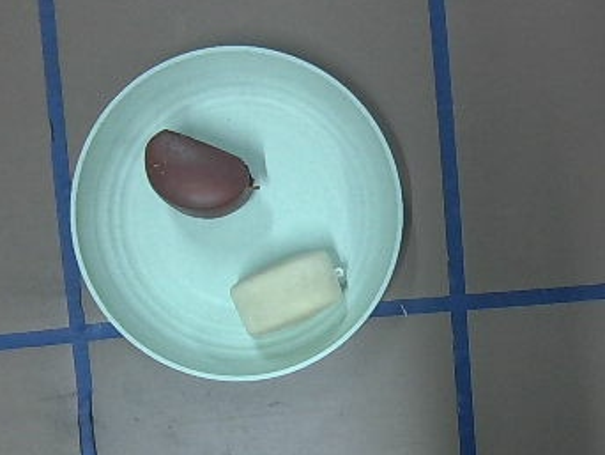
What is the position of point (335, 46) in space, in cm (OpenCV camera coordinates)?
(2.1, -11.2, 52.1)

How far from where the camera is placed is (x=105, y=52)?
53.3cm

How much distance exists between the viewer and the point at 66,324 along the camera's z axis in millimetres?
529

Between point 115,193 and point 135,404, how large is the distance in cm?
13.4

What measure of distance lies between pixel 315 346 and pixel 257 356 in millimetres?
38

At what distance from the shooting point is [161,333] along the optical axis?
511mm

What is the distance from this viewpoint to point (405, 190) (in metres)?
0.51

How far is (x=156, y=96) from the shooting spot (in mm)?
515

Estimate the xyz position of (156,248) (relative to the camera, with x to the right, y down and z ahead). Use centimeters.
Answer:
(-9.1, 1.4, 52.2)

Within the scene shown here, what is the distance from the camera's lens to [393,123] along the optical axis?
0.52m

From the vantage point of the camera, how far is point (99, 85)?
1.746ft

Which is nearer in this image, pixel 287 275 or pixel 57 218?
pixel 287 275

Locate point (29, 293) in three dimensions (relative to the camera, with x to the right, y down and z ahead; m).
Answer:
(-0.173, 0.042, 0.532)

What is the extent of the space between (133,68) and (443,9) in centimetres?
19.6

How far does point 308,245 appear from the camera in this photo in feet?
1.69

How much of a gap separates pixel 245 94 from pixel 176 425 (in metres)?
0.21

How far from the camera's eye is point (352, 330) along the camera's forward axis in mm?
487

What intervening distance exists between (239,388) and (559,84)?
27.7 cm

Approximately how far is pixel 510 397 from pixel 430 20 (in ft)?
0.79

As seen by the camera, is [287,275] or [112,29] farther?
[112,29]
